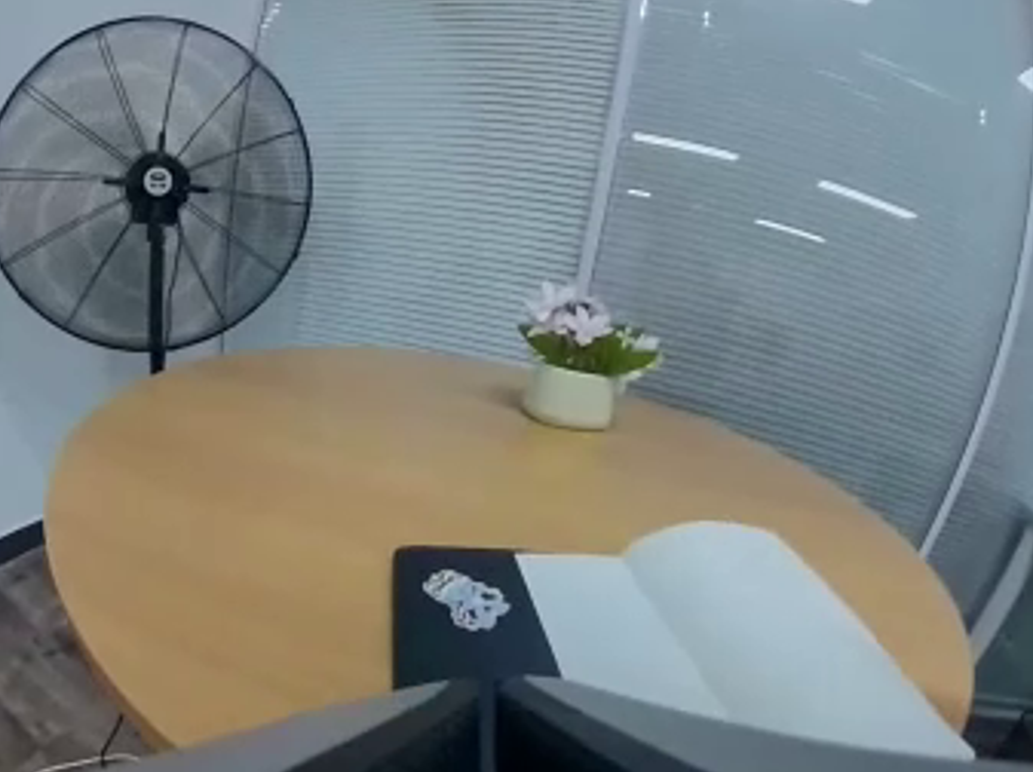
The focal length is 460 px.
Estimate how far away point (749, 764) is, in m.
0.06
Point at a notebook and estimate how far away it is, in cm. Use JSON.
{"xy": [528, 611], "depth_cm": 23.3}
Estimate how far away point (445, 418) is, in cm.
55.9
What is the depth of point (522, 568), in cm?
26.8
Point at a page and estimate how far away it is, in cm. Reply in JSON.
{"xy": [611, 638], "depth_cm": 22.5}
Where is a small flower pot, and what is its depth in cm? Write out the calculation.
Position in the image: (562, 396)
Endpoints: (524, 391), (615, 407)
Size in the image = sqrt((615 - 524)**2 + (407 - 391)**2) = 92 px
Actual size ~ 12.9 cm
Depth = focal length * actual size / size in the image = 460 * 12.9 / 92 = 64.5 cm
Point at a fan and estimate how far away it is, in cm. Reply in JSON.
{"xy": [148, 179], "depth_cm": 83.1}
